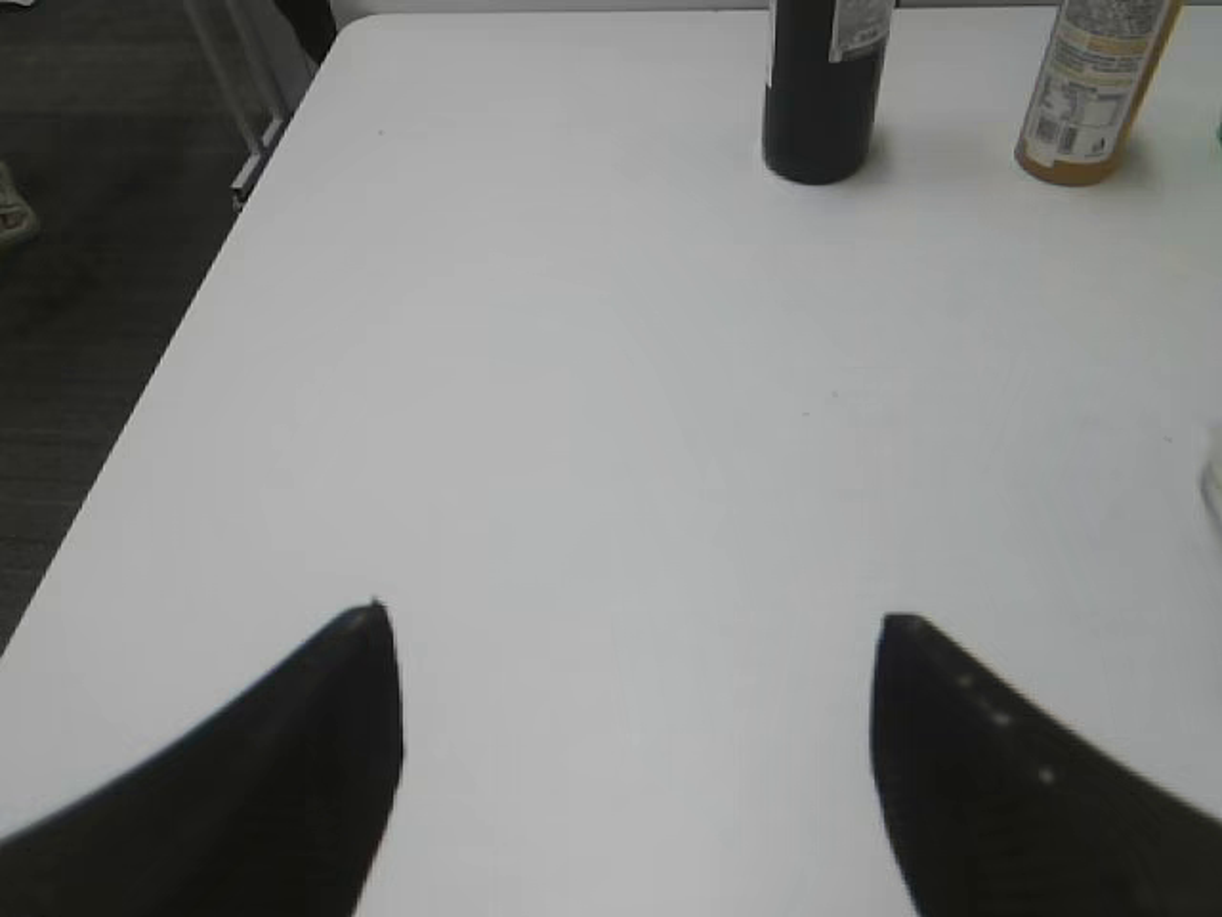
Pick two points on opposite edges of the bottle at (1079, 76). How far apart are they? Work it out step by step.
True span ≈ 5.0 cm
Opposite edges: (1042, 62), (1140, 101)
Apparent span = √((1140 − 1042)² + (101 − 62)²) = 105 px
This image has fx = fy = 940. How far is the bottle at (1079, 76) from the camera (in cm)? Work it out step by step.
Depth = focal length × true span ÷ apparent span = 940 × 5.0 ÷ 105 = 44.8 cm
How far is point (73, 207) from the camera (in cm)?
178.9
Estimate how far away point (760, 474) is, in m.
0.403
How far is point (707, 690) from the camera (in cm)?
34.4
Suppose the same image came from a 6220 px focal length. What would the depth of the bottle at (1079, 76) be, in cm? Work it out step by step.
Depth = focal length × true span ÷ apparent span = 6220 × 5.0 ÷ 105 = 296.2 cm
